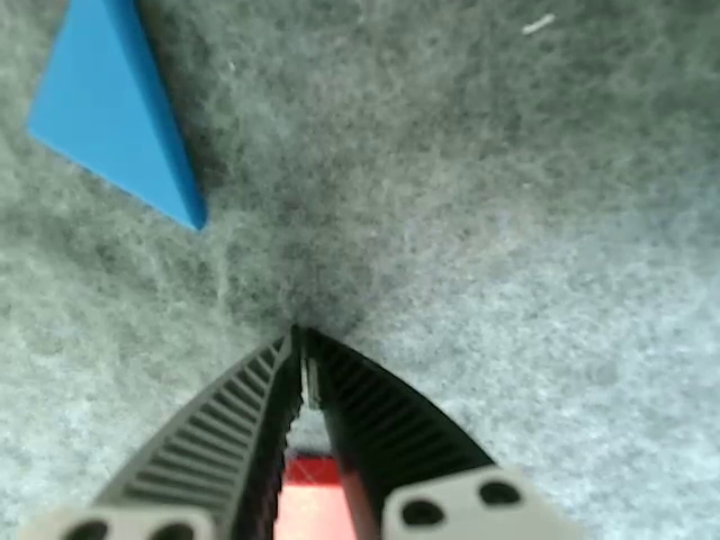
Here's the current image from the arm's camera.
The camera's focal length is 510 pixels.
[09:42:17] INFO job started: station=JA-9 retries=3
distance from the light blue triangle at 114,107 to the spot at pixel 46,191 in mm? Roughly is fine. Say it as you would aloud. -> thirty-three millimetres
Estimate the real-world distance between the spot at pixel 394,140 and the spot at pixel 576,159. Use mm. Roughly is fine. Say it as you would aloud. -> thirty-three millimetres
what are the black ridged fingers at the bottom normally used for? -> gripping and picking things up
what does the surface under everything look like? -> mottled grey, like felt or carpet
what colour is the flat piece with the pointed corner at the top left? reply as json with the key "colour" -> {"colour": "blue"}
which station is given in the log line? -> JA-9
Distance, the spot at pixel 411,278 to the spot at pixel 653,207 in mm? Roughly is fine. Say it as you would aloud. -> forty-seven millimetres
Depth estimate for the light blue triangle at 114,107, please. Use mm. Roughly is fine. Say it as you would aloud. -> eighty-five millimetres
